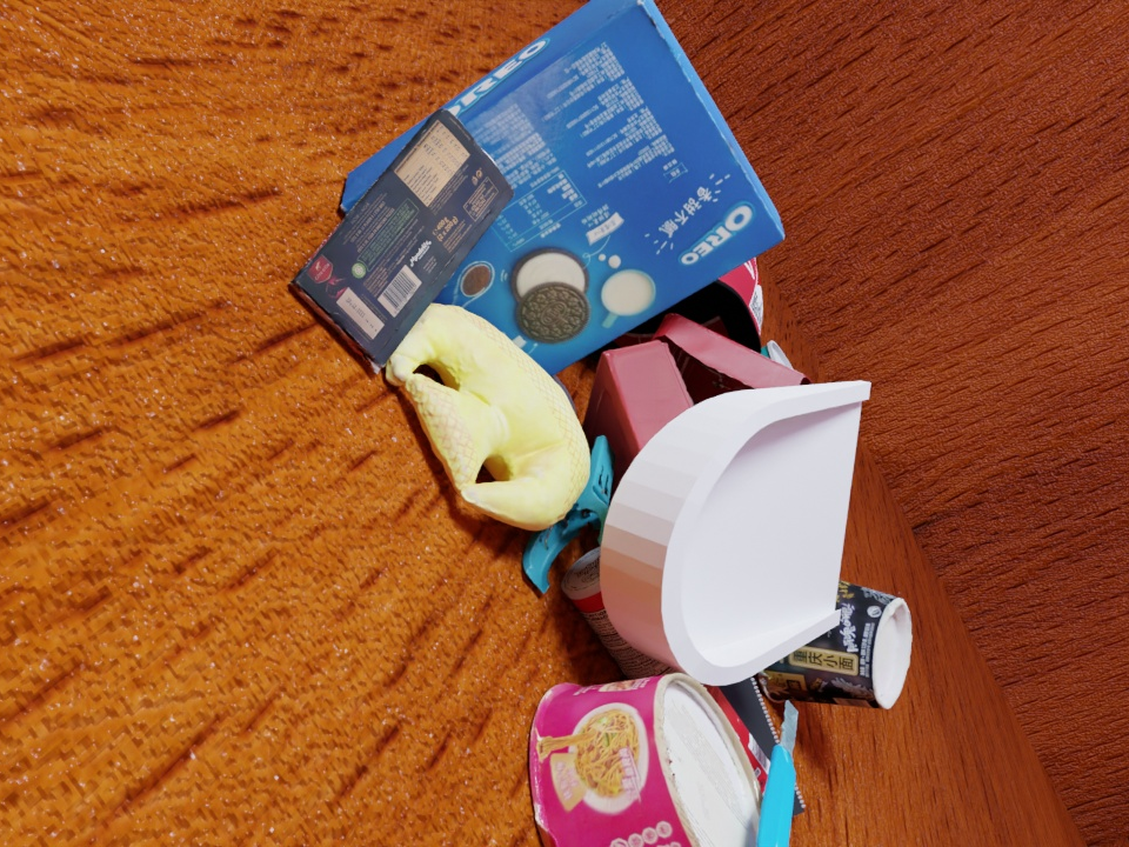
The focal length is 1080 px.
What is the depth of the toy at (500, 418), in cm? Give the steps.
Opposite edges: (427, 307), (559, 521)
Real span across the view ≈ 16.5 cm
Apparent span = √((559 − 427)² + (521 − 307)²) = 251 px
Depth = focal length × real span / apparent span = 1080 × 16.5 / 251 = 71.0 cm
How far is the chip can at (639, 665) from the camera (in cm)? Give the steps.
Opposite edges: (571, 566), (762, 783)
Real span across the view ≈ 20.6 cm
Apparent span = √((762 − 571)² + (783 − 566)²) = 289 px
Depth = focal length × real span / apparent span = 1080 × 20.6 / 289 = 77.0 cm
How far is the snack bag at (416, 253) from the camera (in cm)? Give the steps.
Opposite edges: (480, 147), (332, 327)
Real span across the view ≈ 14.0 cm
Apparent span = √((480 − 332)² + (327 − 147)²) = 233 px
Depth = focal length × real span / apparent span = 1080 × 14.0 / 233 = 64.9 cm
